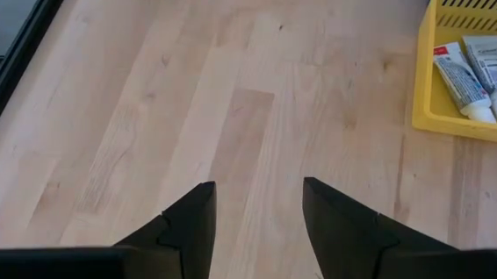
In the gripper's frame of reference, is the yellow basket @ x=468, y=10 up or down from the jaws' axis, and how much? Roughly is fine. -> Up by 0.08 m
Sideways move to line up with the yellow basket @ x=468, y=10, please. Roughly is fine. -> Right by 0.23 m
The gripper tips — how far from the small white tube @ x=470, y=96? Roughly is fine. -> About 0.28 m
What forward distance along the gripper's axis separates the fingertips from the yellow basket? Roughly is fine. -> About 0.22 m
